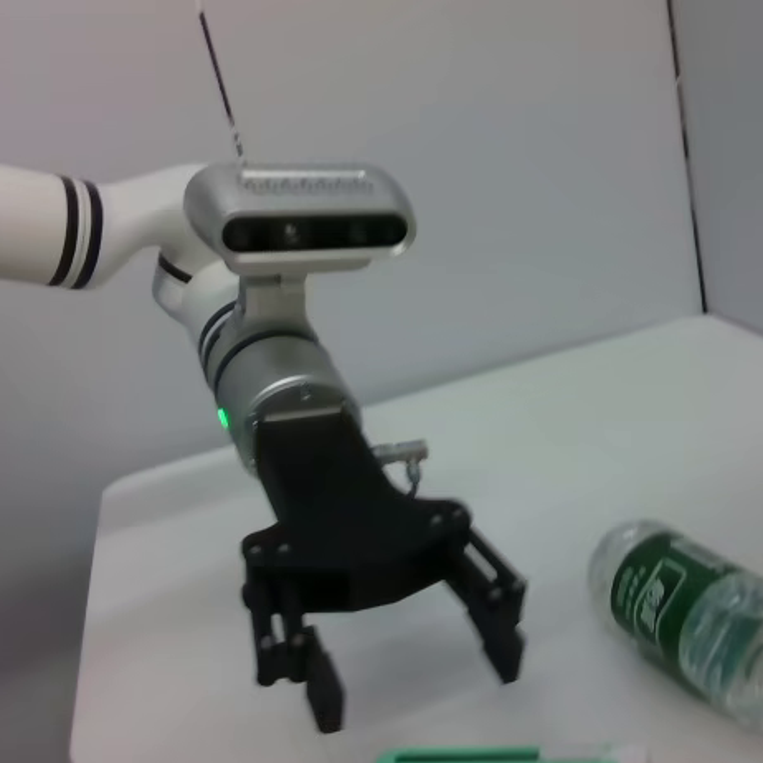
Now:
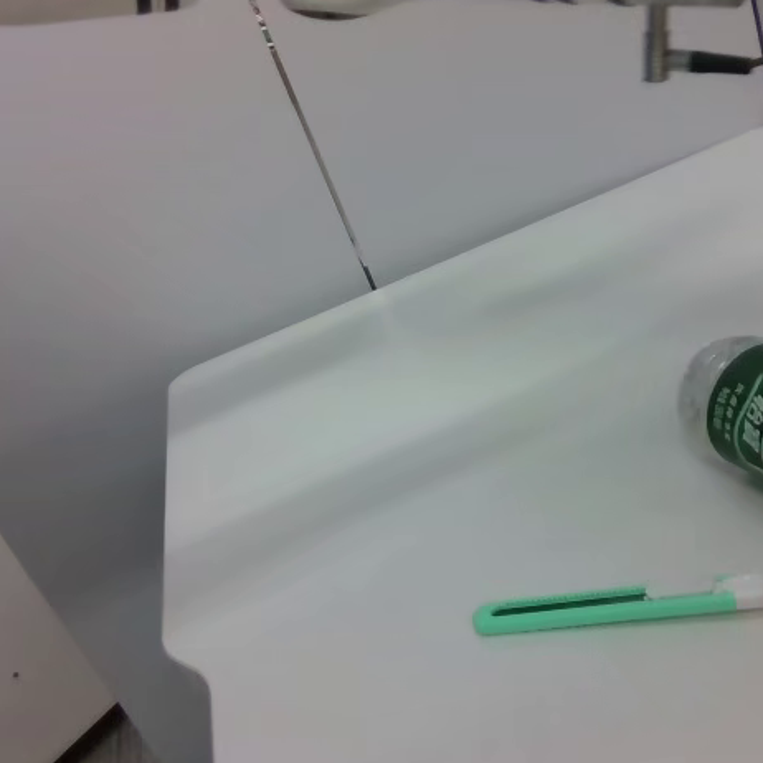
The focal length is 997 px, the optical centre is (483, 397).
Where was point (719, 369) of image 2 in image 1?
[626, 549]
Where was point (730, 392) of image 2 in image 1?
[634, 572]
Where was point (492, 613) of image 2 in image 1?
[396, 759]
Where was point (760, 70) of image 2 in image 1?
[692, 265]
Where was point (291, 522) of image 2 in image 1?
[211, 646]
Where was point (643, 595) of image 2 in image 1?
[536, 756]
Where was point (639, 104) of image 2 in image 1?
[582, 282]
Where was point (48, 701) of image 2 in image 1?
out of view
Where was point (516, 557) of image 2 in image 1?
[424, 705]
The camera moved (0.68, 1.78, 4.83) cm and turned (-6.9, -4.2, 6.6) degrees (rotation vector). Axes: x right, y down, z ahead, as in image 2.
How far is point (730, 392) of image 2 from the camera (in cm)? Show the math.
Match in image 1: (634, 572)
Lens distortion: small
Corrected for the turn = (634, 572) rotated by (6.9, 4.2, -6.6) degrees = (720, 429)
Disparity in y = 429 - 392 = 37 px
Pixels from centre = 429 - 397 = 32 px
Depth = (focal length * move down - pixels from centre * move ahead) / disparity = (997 * 1.78 - 32 * 4.83) / 37 = (1774.66 - 154.56) / 37 = 1620.1 / 37 = 43.8 cm
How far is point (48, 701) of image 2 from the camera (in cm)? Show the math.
Match in image 1: out of view, so can't triangulate
Depth by eye ~ 161.2 cm
